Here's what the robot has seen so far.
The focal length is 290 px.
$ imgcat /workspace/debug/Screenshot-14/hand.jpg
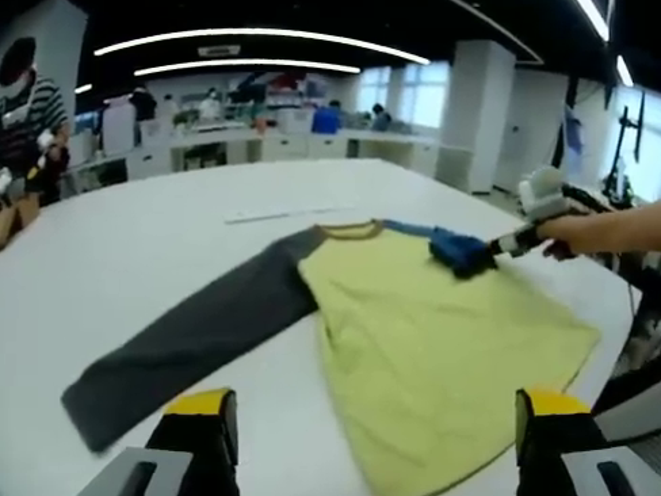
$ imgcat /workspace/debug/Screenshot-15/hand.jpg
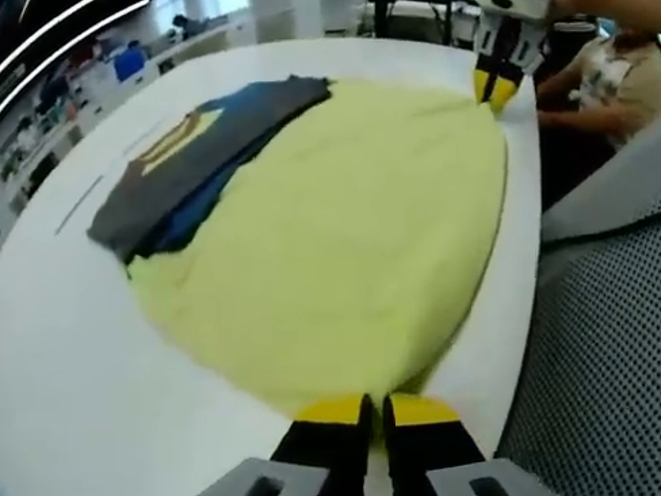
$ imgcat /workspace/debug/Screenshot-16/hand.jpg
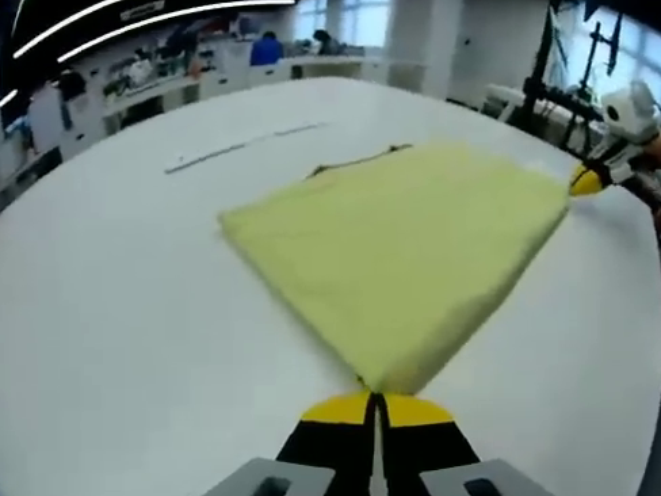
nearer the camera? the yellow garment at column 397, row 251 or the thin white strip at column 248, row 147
Pretty sure it's the yellow garment.

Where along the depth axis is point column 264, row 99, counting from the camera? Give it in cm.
Depth: 69.5 centimetres.

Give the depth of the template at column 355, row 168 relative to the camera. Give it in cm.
It's roughly 31.7 centimetres from the lens.

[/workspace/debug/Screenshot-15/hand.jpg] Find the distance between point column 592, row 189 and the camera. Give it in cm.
Roughly 13.8 centimetres from the viewpoint.

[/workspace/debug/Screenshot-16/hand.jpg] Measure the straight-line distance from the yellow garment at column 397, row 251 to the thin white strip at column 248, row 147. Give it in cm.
Around 30.6 centimetres, point to point.

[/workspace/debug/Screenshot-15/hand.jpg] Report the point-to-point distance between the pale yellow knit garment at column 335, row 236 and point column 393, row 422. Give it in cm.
~12.0 centimetres

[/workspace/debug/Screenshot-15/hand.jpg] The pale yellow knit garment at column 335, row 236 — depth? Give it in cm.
It's 18.3 centimetres away.

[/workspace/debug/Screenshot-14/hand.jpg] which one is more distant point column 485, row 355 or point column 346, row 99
Point column 346, row 99 is further.

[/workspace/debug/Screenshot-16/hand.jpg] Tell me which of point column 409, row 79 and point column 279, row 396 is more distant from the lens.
Point column 409, row 79, it's more distant.

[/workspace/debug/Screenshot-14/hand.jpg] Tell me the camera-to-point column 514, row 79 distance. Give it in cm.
Maybe 353.8 centimetres.

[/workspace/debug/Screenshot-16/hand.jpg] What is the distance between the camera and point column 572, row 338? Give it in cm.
14.0 centimetres from the camera.

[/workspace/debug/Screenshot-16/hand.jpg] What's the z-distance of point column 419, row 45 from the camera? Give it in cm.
Roughly 326.9 centimetres from the viewpoint.

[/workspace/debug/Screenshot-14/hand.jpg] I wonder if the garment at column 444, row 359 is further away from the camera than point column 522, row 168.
no

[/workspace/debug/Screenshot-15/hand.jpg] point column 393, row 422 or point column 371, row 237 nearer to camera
point column 393, row 422

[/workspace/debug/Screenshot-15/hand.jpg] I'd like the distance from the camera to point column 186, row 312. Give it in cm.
Depth: 16.8 centimetres.

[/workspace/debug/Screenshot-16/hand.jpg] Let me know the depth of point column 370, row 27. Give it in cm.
About 383.7 centimetres.

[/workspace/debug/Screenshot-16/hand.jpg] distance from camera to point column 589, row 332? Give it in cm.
Estimated at 14.0 centimetres.

